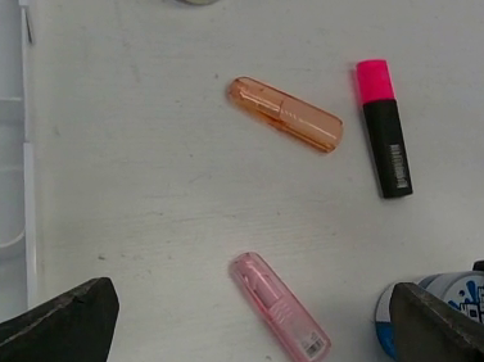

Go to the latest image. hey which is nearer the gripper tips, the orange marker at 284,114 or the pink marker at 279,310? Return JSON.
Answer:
{"value": "pink marker"}
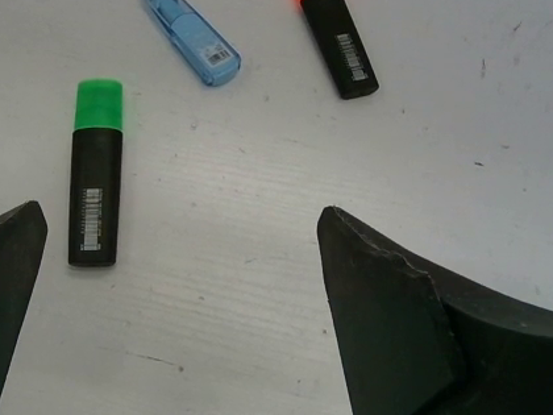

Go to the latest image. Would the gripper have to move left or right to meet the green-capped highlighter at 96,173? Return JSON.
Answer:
{"value": "left"}
